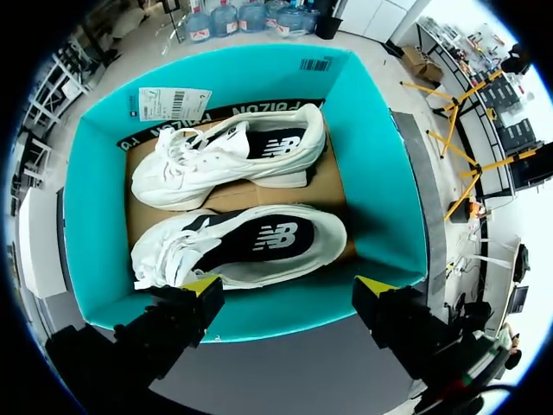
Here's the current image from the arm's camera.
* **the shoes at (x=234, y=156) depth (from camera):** 16.7 cm
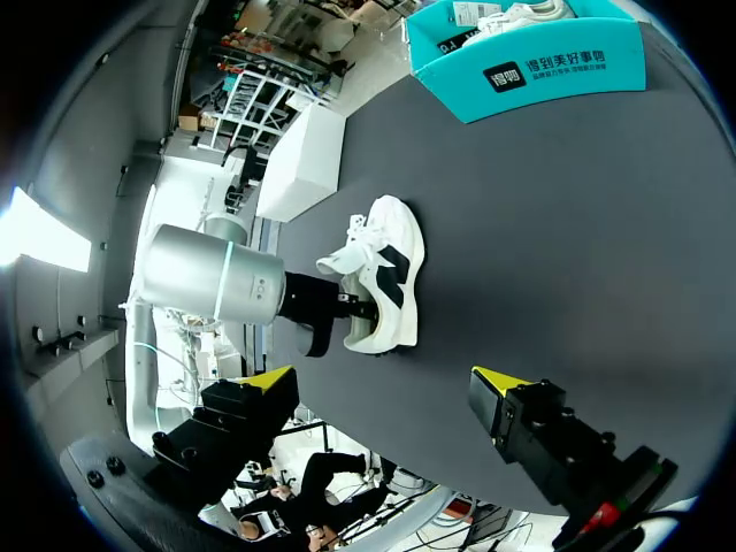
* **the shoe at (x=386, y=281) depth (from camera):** 38.7 cm
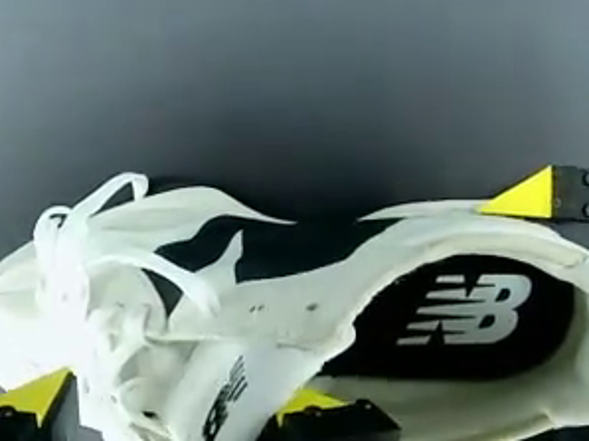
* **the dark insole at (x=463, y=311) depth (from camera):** 16.5 cm
